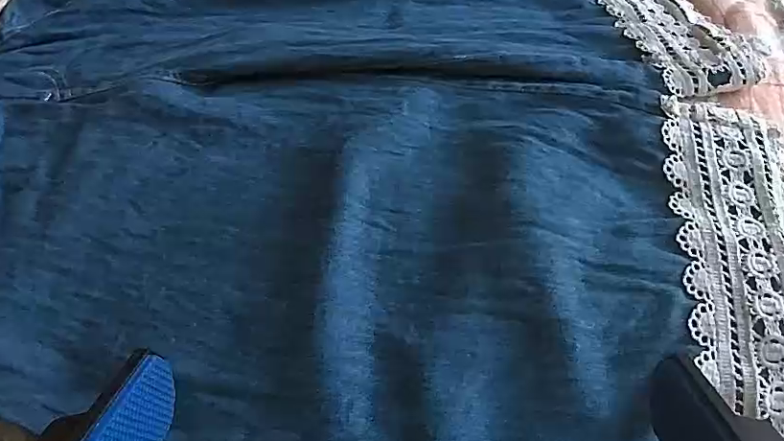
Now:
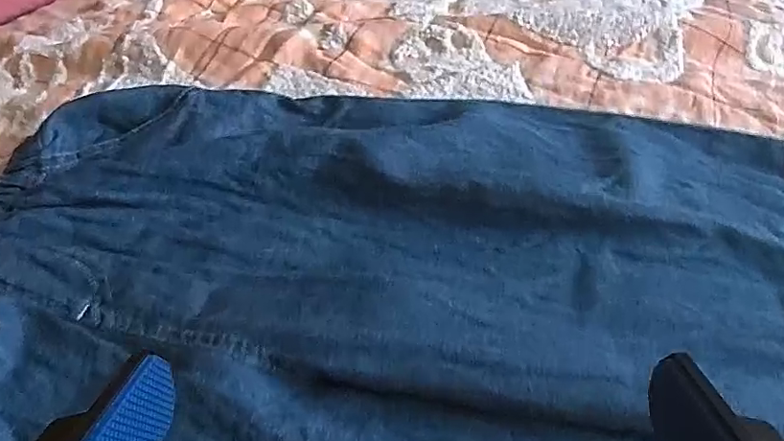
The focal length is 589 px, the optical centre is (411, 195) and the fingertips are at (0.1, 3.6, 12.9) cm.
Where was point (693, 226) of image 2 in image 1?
out of view
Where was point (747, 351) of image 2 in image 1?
[520, 34]
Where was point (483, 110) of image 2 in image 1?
out of view
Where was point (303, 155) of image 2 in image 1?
out of view
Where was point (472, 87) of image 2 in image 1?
out of view
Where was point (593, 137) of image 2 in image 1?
out of view
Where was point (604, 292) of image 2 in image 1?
[408, 20]
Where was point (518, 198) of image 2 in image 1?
out of view
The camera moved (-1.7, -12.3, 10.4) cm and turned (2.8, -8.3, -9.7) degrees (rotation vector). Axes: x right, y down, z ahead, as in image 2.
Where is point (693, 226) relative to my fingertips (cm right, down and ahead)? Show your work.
Match in image 1: out of view, so can't triangulate
Depth by eye ≈ 25.2 cm
Right of the camera ≈ 13.2 cm
Down from the camera ≈ 1.5 cm
Offset = (right, down, depth) - fingertips = (13.2, 1.5, 25.2) - (0.1, 3.6, 12.9) = (13.1, -2.1, 12.3) cm
Between the fingers? no
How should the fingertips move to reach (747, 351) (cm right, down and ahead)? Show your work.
Match in image 1: (520, 34)
Lens distortion: too large to triangulate
Depth by eye ≈ 20.7 cm
Right of the camera ≈ 13.8 cm
Down from the camera ≈ 6.4 cm
Offset = (right, down, depth) - fingertips = (13.8, 6.4, 20.7) - (0.1, 3.6, 12.9) = (13.7, 2.8, 7.8) cm
Between the fingers? no
